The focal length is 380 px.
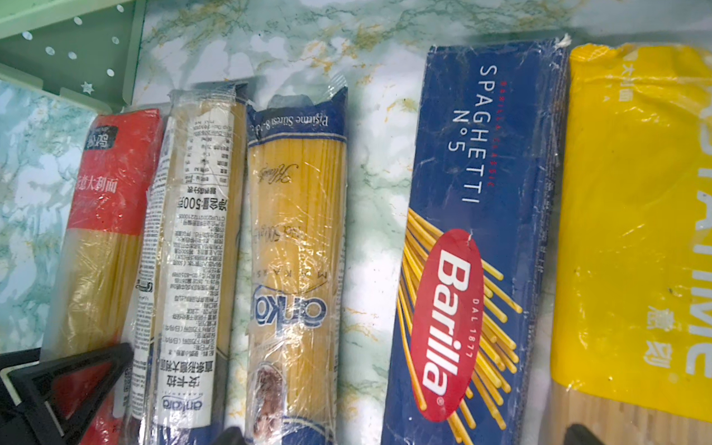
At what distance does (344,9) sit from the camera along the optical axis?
0.280m

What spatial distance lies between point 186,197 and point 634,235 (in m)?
0.279

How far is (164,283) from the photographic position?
0.286m

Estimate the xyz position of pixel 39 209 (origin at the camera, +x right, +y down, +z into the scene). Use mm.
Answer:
(-340, -12, 459)

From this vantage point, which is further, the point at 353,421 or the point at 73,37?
the point at 73,37

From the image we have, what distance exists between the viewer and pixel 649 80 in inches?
5.92

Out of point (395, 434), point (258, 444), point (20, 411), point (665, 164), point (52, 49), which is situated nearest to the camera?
point (665, 164)

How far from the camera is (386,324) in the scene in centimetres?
23.2

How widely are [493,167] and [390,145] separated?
86 mm

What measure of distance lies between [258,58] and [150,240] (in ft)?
0.517

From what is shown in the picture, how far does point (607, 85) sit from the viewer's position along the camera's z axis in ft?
0.523

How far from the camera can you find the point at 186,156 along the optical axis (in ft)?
0.971

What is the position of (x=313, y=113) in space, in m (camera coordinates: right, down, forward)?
(-0.025, -0.065, 0.245)

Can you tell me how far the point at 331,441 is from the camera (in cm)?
22.3

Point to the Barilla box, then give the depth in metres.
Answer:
(469, 265), 0.171 metres

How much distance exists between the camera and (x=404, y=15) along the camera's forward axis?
0.830 feet

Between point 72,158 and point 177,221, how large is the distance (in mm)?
235

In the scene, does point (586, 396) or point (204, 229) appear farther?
point (204, 229)
